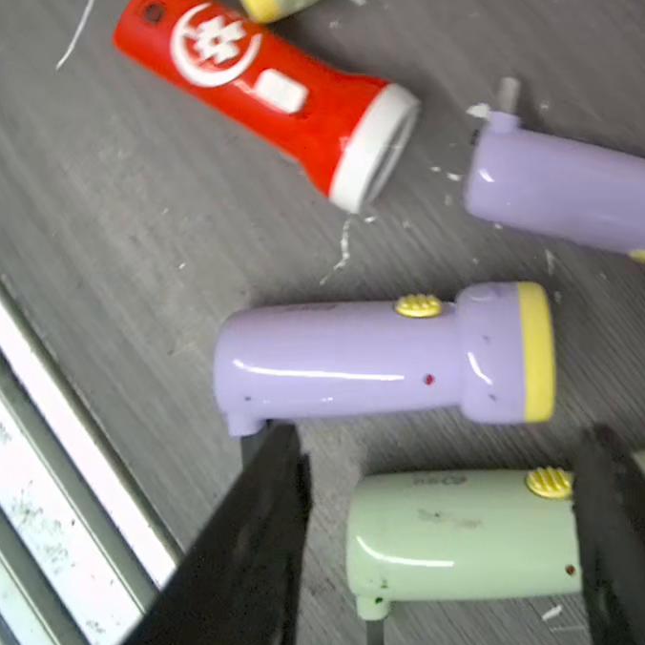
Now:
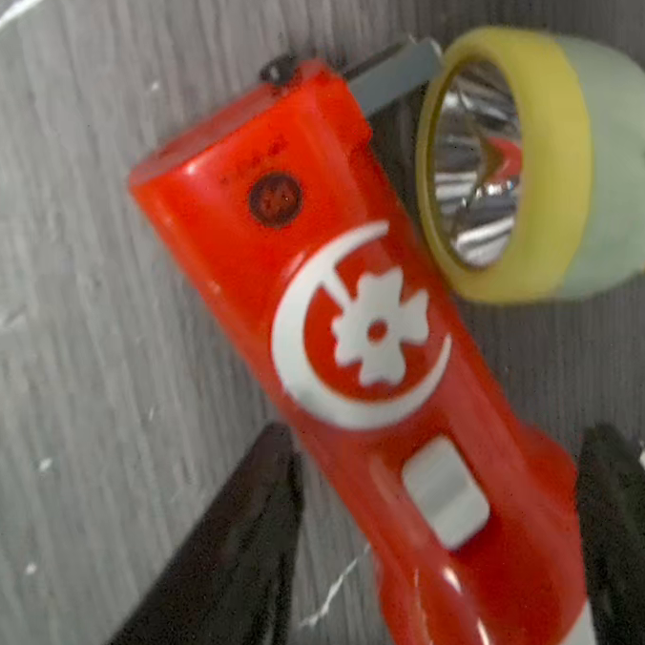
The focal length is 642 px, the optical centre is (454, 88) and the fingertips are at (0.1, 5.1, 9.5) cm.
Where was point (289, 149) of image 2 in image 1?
out of view
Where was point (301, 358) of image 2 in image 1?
[188, 65]
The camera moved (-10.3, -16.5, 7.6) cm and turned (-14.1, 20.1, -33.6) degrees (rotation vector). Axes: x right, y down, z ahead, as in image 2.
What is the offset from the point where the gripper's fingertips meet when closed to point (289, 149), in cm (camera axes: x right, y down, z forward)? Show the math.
In image 1: out of view, so can't triangulate
Depth by eye ≈ 9.2 cm
Right of the camera = (x − centre x) × depth ÷ focal length = (289 − 454) × 9.2 ÷ 642 = -2.4 cm
Down from the camera = (y − centre y) × depth ÷ focal length = (149 − 88) × 9.2 ÷ 642 = 0.9 cm
From the fingertips = (right, down, depth) − fingertips = (-2.4, 0.9, 9.2) − (0.1, 5.1, 9.5) = (-2.5, -4.2, -0.3) cm
If I closed now, would that point be between the fingertips? no
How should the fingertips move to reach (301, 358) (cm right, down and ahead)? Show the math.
In image 1: (188, 65)
Lens distortion: small
Without the rotation = (188, 65) rotated by (14.1, -20.1, 33.6) degrees = (-22, -392)
Shift in y = -392 − 358 = -750 px
Pixels from centre = -392 − 88 = -480 px
Depth = (focal length × move down − pixels from centre × move ahead) ÷ shift = (642 × (-16.5) − (-480) × 7.6) ÷ (-750) = (-10593 − (-3648)) ÷ (-750) = -6945 ÷ (-750) = 9.3 cm
Right of the camera ≈ -2.2 cm
Down from the camera ≈ 3.6 cm
From the fingertips = (right, down, depth) − fingertips = (-2.2, 3.6, 9.3) − (0.1, 5.1, 9.5) = (-2.3, -1.5, -0.2) cm
If I closed now, would that point be between the fingertips? maybe
